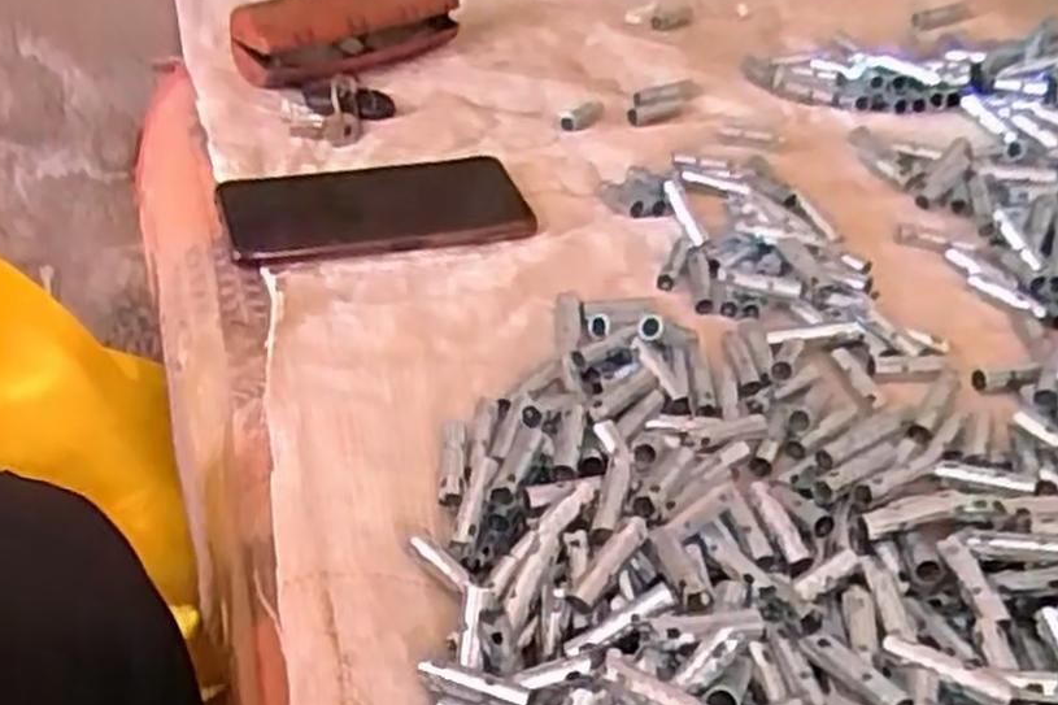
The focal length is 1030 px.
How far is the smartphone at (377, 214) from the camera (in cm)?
57.2
